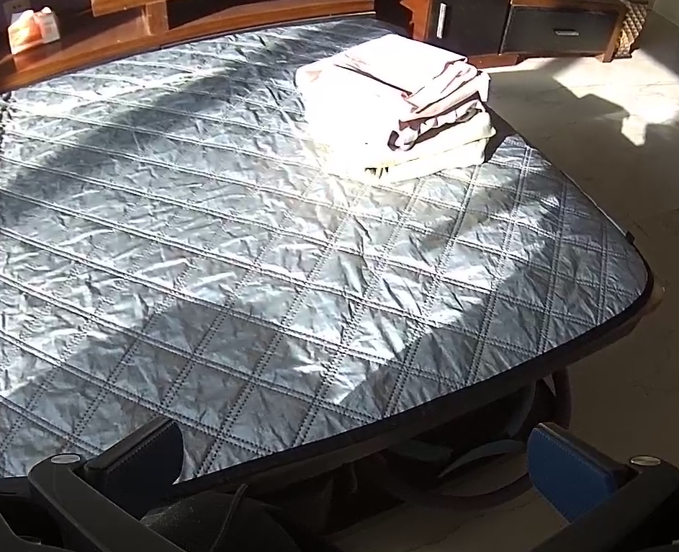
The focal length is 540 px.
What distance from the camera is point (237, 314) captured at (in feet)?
1.383

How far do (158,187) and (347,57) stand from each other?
24.4 cm

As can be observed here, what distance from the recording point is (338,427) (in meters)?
0.359

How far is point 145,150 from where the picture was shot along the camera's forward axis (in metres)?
0.570

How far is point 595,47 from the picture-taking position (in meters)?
1.713

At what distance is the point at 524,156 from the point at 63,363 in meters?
0.522

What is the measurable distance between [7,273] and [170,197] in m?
0.180

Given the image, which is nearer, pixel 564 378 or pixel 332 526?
pixel 332 526

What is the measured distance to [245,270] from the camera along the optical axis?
452 millimetres

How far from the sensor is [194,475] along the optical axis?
33.0cm

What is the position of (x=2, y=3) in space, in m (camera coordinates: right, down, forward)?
(-0.902, -0.734, 1.094)

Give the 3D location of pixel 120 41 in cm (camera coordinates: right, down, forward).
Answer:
(-50.6, -54.3, 108.6)

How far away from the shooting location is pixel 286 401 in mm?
370

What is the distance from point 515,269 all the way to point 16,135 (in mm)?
624

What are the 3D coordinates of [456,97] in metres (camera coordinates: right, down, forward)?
(0.112, -0.175, 0.499)

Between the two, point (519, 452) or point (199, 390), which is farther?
point (519, 452)

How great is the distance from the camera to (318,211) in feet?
1.660

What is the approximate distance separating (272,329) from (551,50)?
167.9 cm

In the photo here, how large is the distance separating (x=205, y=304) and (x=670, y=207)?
4.081ft

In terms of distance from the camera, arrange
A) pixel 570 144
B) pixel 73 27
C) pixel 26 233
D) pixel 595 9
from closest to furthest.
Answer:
pixel 26 233 → pixel 73 27 → pixel 570 144 → pixel 595 9

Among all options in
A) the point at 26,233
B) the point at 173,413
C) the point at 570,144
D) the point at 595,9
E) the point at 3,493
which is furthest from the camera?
the point at 595,9

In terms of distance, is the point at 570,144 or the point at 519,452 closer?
the point at 519,452

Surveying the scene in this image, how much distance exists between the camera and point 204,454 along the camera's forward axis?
0.340 m
